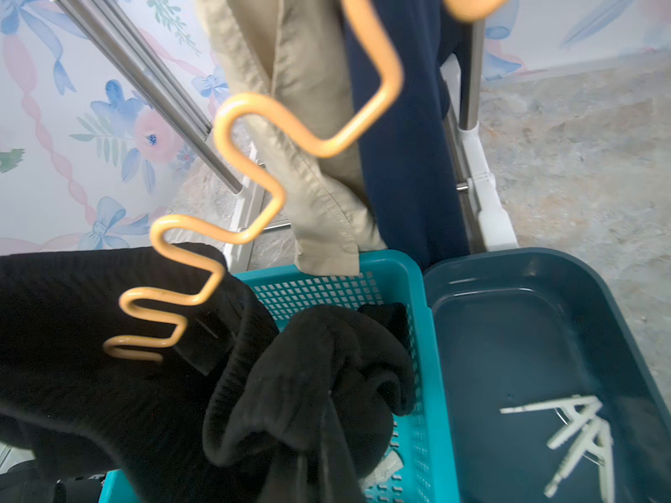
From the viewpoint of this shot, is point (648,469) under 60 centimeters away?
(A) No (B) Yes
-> (B)
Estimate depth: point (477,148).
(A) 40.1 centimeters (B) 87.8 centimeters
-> (A)
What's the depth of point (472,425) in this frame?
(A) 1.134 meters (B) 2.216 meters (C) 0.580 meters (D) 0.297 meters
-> (D)
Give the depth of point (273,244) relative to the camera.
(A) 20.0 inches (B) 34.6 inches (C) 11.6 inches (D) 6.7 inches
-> (A)
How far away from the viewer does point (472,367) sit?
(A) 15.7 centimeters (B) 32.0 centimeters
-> (B)
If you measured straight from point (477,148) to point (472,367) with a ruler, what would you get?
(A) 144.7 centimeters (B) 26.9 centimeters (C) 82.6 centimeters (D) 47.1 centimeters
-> (B)
